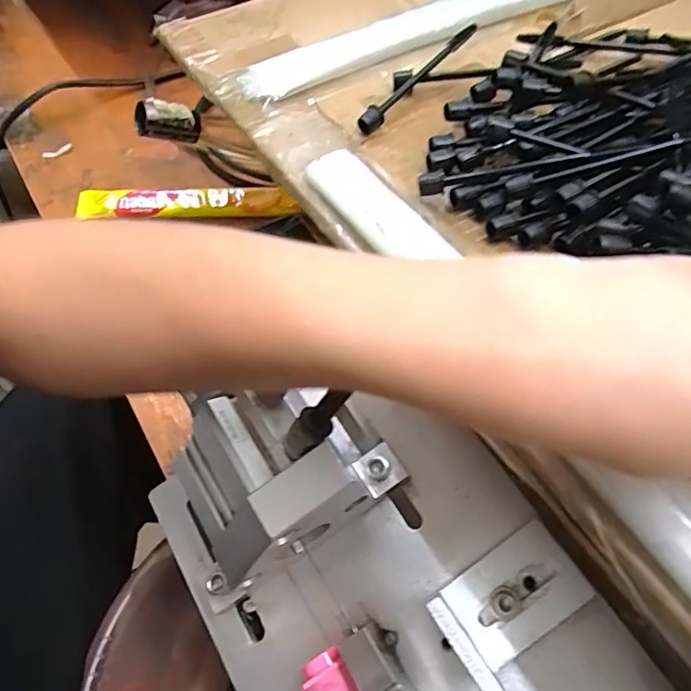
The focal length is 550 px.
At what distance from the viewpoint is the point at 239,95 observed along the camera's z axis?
1.011 feet

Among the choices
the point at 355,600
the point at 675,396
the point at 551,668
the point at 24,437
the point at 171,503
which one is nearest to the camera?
the point at 675,396

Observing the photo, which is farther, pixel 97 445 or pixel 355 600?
pixel 97 445

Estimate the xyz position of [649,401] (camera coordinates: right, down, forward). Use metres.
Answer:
(0.065, 0.012, 0.118)

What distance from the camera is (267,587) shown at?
26.4cm

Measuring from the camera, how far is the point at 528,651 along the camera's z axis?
233mm

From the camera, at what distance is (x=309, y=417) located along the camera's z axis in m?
0.223

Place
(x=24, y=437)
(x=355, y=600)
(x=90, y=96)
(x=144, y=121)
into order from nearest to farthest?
(x=355, y=600) → (x=144, y=121) → (x=24, y=437) → (x=90, y=96)

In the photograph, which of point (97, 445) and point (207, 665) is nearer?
point (97, 445)

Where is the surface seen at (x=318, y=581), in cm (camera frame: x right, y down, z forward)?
(-1.3, 11.2, 26.2)

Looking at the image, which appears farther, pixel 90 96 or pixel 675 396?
pixel 90 96

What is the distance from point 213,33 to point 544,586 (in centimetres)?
36.0

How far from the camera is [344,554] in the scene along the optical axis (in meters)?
0.264

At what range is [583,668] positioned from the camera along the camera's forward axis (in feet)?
0.746

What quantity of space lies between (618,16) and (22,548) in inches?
22.26

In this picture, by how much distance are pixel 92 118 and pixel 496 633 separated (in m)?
0.517

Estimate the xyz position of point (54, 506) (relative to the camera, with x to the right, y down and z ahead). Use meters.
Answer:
(-0.237, 0.132, 0.452)

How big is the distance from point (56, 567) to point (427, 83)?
0.456 metres

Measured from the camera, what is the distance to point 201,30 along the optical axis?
34.8cm

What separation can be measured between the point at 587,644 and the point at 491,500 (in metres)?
0.067

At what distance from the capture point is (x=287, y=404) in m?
0.247

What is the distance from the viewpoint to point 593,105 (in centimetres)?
26.6

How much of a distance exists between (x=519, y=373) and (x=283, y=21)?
0.331 m
